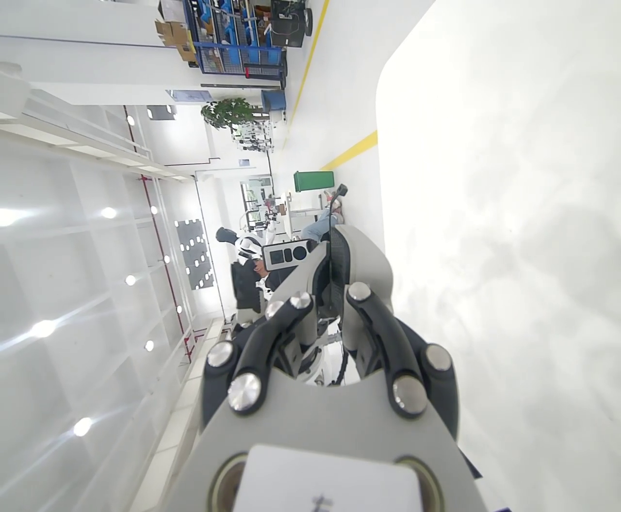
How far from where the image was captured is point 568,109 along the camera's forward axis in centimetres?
15.6

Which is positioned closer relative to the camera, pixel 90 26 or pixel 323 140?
pixel 323 140

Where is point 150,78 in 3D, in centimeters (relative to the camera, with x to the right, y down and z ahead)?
(-306.2, -275.9, 370.5)

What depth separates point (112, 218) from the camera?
463.8 cm

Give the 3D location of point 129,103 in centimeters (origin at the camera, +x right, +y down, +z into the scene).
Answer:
(-376.7, -256.4, 408.2)

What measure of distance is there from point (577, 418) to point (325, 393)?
26.0 centimetres

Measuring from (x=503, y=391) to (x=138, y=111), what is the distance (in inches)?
319.78

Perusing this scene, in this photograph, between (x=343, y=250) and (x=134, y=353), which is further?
(x=134, y=353)

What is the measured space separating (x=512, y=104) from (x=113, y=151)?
6590 mm

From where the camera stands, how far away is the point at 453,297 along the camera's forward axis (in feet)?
0.936

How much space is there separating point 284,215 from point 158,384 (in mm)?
5210

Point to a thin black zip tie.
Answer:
(342, 190)

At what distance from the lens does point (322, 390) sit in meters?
0.061

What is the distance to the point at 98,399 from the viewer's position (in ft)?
11.783

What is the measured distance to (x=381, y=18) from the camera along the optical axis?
1.403 m

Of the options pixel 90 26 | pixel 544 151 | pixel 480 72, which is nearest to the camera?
pixel 544 151

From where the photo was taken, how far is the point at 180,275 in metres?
6.110

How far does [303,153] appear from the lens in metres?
3.775
